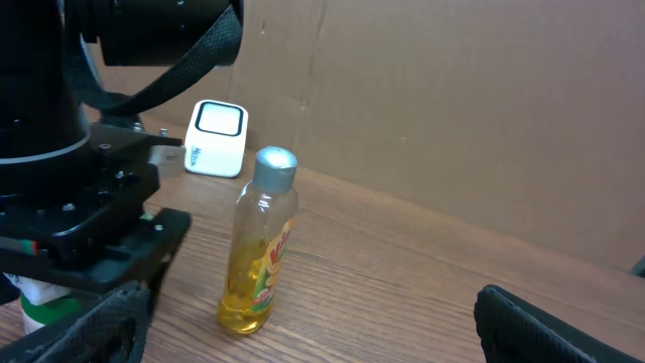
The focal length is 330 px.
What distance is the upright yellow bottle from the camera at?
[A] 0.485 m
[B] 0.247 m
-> [B] 0.247 m
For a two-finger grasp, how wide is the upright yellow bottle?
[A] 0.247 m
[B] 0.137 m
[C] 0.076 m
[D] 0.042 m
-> [D] 0.042 m
